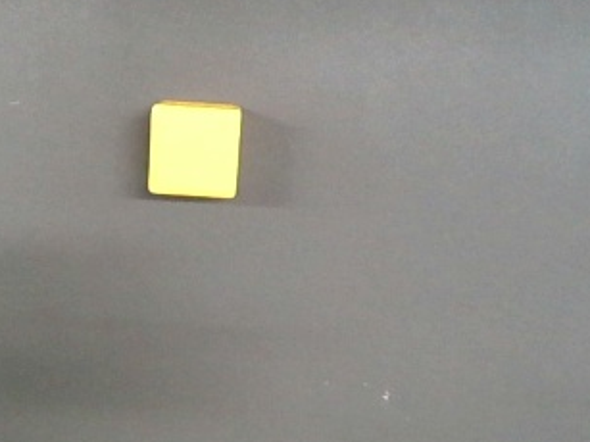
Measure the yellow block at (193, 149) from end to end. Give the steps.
Physical size: about 5.2 cm
Edges: (192, 194), (196, 102)
Size in pixels = sqrt((196 - 192)^2 + (194 - 102)^2) = 92 px
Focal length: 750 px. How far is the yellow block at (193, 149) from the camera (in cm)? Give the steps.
Depth = focal length * physical size / size in pixels = 750 * 5.2 / 92 = 42.4 cm
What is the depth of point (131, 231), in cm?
48.3
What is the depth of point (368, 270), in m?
0.487
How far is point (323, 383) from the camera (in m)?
0.505
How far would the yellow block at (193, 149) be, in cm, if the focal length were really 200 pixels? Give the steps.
Depth = focal length * physical size / size in pixels = 200 * 5.2 / 92 = 11.3 cm
